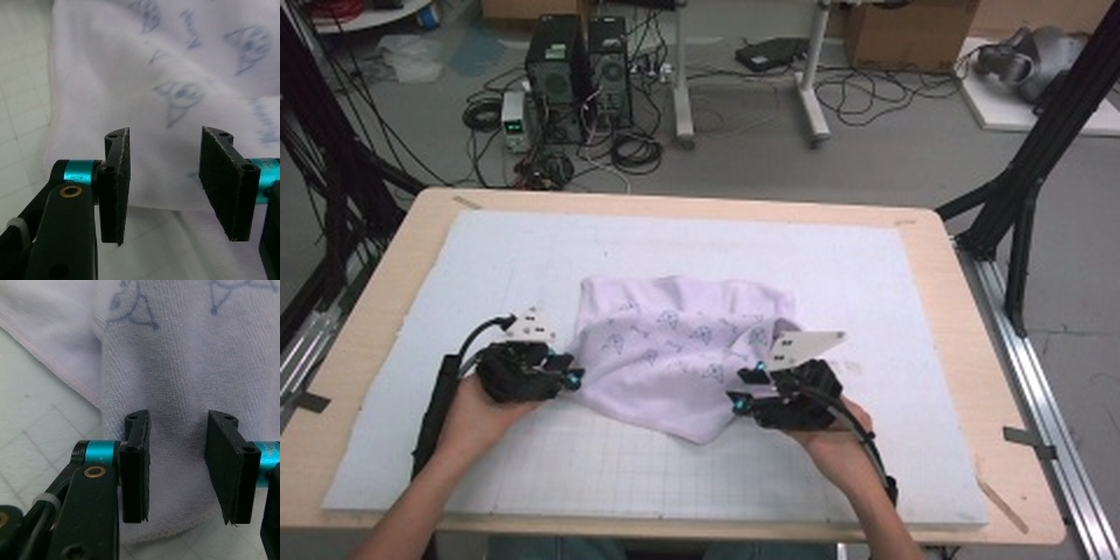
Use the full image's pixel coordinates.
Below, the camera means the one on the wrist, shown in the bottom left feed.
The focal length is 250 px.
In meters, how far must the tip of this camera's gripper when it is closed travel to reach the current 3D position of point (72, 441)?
0.052

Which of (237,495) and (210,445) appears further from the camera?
(210,445)

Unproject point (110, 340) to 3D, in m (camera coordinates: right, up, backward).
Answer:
(-0.012, 0.034, -0.109)

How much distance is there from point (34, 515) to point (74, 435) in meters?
0.069

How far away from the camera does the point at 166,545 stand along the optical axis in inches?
4.27

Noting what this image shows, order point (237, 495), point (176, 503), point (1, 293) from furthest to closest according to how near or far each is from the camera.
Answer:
point (1, 293) > point (176, 503) > point (237, 495)

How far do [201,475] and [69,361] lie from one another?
0.098m

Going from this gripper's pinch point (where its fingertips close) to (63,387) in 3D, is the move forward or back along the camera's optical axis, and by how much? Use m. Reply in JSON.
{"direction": "forward", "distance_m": 0.029}

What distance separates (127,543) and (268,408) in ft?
0.288

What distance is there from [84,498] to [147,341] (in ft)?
0.221

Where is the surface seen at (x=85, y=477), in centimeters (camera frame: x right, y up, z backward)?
(-1.5, -1.6, -7.0)

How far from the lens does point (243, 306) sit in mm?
104

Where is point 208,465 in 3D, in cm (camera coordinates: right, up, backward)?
(2.8, -1.9, -10.3)

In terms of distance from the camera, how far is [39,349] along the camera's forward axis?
0.502 ft

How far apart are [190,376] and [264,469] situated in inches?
1.94

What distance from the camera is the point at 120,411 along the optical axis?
110 millimetres

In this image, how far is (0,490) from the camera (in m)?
0.120

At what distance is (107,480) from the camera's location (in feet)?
0.225

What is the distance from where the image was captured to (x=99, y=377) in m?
0.144

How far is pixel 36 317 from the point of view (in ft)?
0.535

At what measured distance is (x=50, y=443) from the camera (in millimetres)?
129

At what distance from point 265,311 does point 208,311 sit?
0.025 metres

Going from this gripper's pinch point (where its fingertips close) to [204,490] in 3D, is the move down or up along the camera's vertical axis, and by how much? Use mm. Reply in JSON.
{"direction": "down", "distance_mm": 20}

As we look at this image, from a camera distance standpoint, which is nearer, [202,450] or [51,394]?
[202,450]

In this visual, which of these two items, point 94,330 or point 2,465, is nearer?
point 2,465

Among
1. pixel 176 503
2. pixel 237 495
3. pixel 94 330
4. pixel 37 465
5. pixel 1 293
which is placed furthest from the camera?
pixel 1 293

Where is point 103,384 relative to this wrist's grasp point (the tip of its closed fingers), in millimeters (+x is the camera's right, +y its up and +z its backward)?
(-32, 23, -2)
